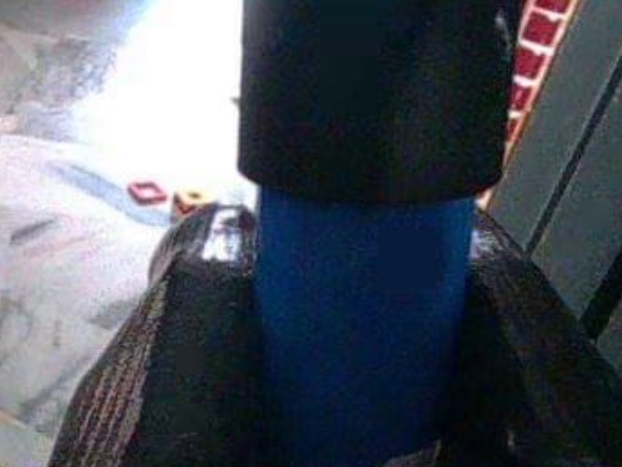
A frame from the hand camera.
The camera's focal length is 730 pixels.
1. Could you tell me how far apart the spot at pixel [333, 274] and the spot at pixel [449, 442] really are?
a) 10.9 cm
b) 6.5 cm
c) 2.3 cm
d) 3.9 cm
c
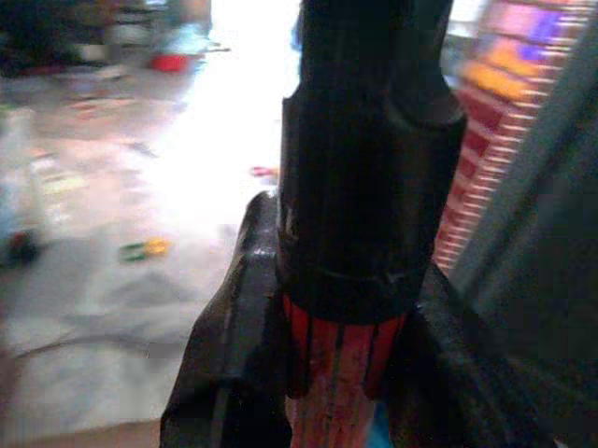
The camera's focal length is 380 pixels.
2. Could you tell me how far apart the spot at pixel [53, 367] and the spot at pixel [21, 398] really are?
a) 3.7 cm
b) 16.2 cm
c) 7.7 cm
c
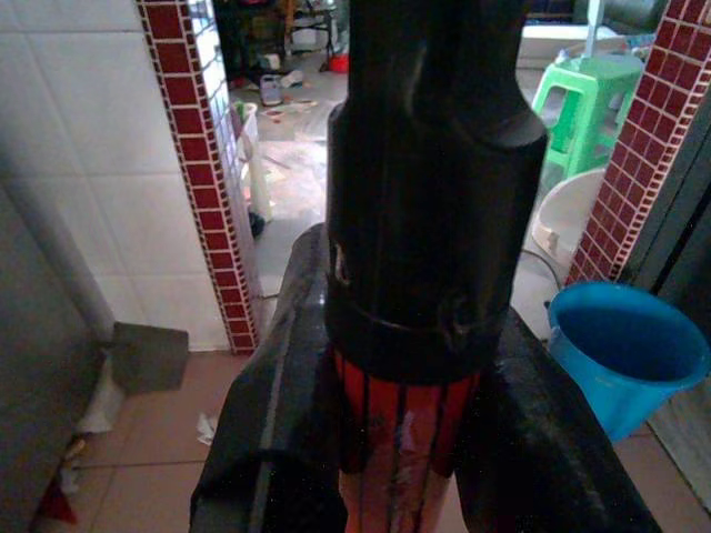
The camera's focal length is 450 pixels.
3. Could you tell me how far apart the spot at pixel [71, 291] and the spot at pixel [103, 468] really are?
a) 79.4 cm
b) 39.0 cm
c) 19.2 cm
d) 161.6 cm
b
